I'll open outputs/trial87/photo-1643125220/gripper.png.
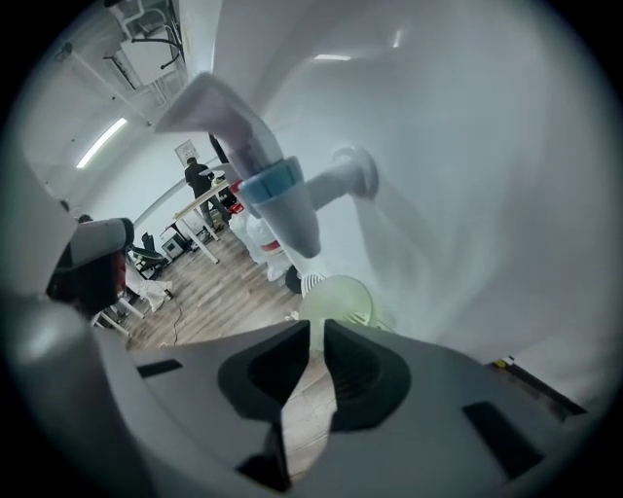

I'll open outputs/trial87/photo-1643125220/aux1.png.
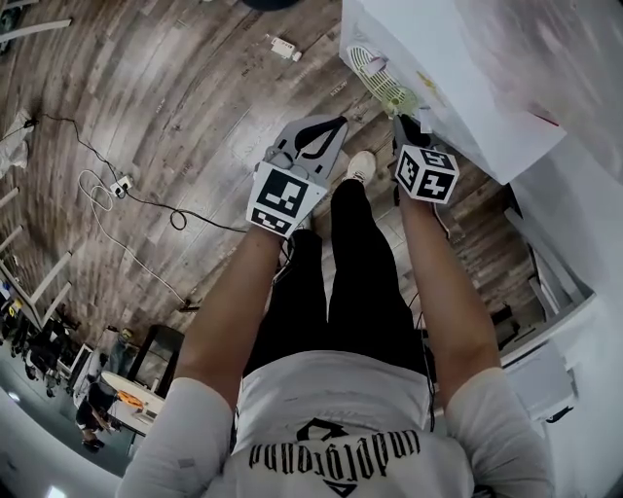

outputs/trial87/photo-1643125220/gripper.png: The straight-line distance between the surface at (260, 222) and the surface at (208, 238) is 2.6 metres.
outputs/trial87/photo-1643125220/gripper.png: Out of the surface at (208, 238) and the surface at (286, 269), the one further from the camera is the surface at (208, 238).
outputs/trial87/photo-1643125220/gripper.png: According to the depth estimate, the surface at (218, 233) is 2.7 metres from the camera.
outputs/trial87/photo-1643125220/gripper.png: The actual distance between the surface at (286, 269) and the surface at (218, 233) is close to 2.4 metres.
